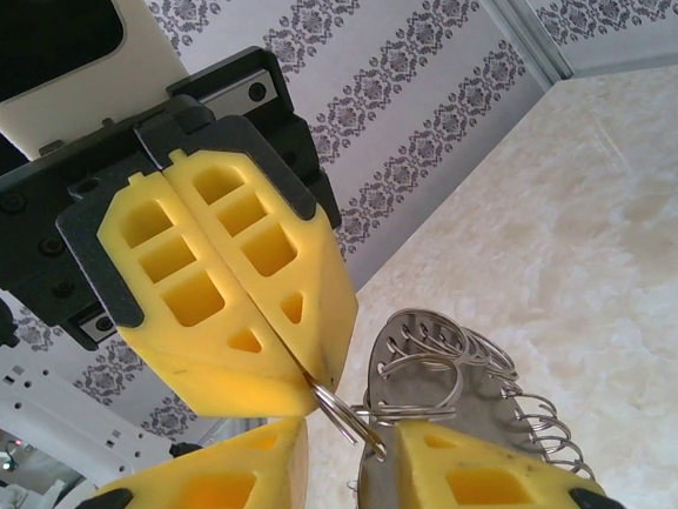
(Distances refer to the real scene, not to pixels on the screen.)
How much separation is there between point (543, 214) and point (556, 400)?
0.248m

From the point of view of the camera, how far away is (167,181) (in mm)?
111

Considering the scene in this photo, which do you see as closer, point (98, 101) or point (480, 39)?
point (98, 101)

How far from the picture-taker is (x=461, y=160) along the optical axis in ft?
2.635

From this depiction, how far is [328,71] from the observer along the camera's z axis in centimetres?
72.4

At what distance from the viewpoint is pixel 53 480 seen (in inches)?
25.22

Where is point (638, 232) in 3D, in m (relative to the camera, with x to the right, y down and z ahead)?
(0.271, -0.020, 0.410)

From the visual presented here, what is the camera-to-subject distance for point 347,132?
754 mm

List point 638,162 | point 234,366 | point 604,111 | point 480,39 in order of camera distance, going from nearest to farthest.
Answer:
point 234,366 → point 638,162 → point 604,111 → point 480,39

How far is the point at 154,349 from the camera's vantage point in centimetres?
9.2

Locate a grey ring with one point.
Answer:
(457, 388)

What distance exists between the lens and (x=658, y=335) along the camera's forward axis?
0.330m

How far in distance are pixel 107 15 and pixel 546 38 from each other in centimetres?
79.8

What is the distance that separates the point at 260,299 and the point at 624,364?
1.114ft

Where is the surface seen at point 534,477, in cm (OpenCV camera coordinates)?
(2.8, 3.2, 6.5)

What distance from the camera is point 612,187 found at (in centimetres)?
47.6

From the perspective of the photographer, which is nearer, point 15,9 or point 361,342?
point 15,9

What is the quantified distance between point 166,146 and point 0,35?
0.128 ft
